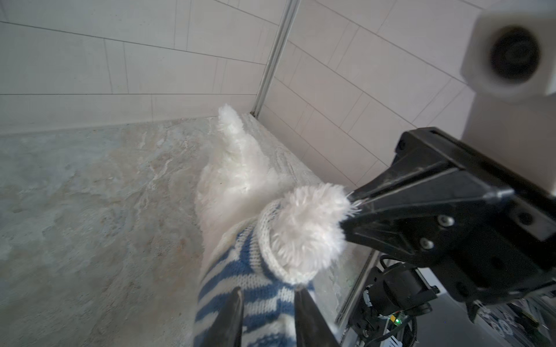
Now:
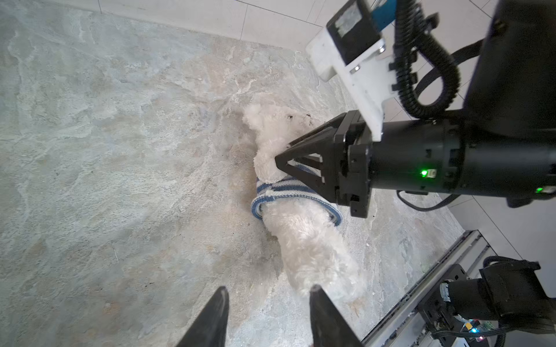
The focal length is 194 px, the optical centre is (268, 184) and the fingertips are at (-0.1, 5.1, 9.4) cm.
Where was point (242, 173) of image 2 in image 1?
[167, 262]
